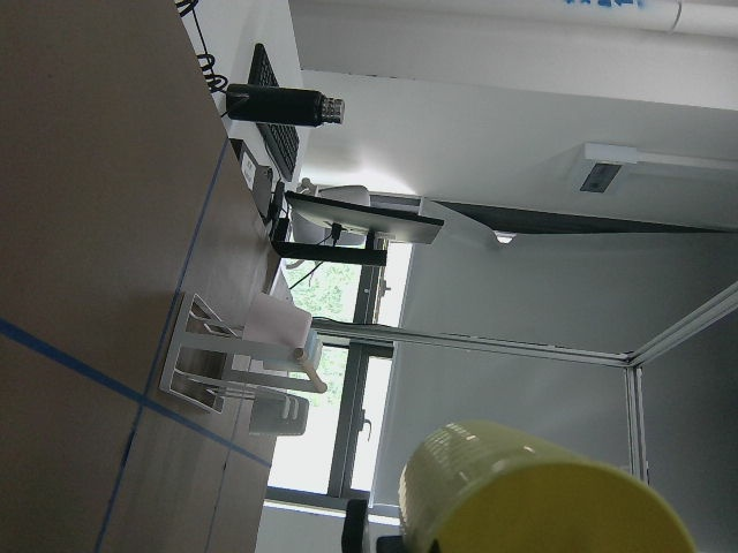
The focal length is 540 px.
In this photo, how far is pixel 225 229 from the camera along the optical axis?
2.762 feet

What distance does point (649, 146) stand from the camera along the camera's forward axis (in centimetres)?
248.6

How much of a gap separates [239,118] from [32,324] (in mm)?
734

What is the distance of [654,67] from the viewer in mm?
2280

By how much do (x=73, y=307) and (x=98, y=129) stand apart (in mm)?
162

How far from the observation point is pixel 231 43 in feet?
3.41

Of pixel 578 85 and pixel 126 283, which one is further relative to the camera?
pixel 578 85

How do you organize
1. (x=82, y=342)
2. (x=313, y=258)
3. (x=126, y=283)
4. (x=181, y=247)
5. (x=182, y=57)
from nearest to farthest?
(x=82, y=342)
(x=126, y=283)
(x=182, y=57)
(x=181, y=247)
(x=313, y=258)

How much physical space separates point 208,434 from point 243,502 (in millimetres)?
345

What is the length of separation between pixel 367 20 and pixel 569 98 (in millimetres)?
952

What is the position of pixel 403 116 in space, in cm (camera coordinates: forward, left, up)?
(251.2, -15.6, 76.3)

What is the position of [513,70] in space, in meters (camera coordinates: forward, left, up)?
(2.296, -0.617, 0.895)

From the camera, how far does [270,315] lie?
2.382 ft

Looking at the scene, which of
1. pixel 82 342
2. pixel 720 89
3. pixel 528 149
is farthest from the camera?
pixel 528 149

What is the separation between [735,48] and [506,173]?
1.09 m

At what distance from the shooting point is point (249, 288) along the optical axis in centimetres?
100.4

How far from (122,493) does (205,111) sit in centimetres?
48.5

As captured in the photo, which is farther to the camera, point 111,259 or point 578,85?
point 578,85

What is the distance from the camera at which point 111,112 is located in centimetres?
50.2

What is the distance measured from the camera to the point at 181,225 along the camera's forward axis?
26.75 inches

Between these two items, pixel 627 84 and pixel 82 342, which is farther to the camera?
pixel 627 84

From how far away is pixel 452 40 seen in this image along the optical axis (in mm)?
2359

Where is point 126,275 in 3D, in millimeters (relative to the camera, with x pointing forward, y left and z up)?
(565, 256, 4)
